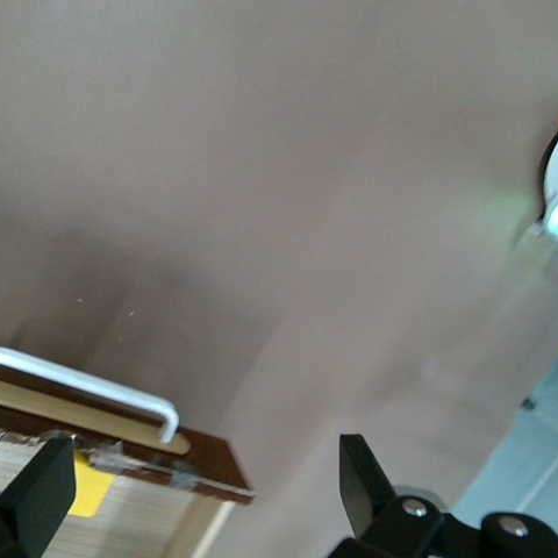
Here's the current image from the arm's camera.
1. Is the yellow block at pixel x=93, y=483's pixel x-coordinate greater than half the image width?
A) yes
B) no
B
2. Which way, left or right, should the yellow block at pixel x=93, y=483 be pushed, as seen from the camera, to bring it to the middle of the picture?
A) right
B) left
A
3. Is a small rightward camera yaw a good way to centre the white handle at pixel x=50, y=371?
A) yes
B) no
B
